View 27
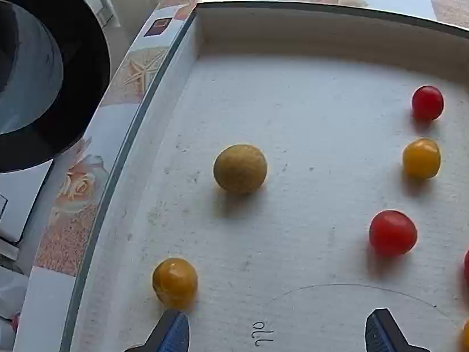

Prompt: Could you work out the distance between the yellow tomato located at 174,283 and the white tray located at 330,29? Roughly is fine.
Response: around 20 centimeters

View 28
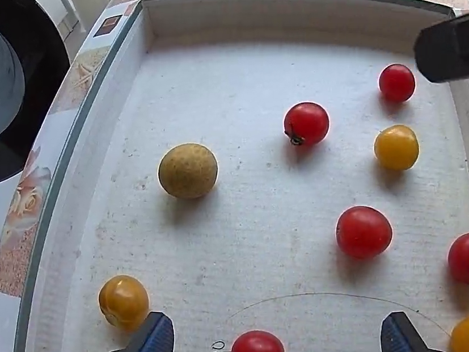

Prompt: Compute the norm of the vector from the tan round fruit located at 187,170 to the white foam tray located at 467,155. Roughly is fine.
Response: around 15 centimeters

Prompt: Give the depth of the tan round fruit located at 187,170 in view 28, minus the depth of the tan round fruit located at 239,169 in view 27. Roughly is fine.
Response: -2 centimeters

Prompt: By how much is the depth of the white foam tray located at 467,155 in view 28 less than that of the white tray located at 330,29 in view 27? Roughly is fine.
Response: 5 centimeters

